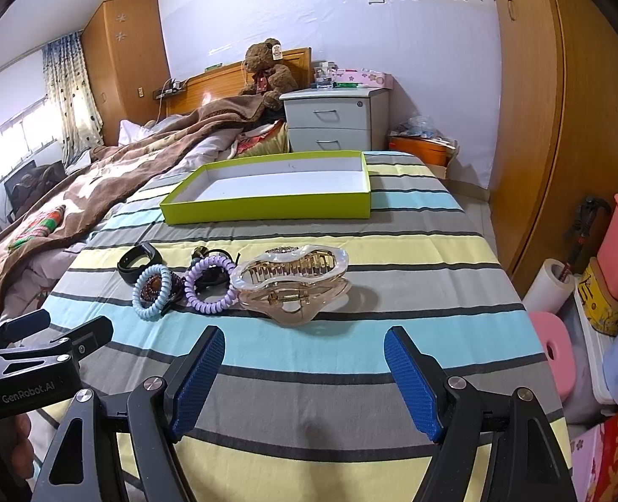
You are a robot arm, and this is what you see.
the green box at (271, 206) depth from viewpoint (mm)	294
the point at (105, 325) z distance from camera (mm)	127
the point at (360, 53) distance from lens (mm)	1126
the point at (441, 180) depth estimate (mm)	1087
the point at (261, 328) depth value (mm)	190
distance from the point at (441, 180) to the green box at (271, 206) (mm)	1077
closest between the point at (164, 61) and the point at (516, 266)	point at (516, 266)
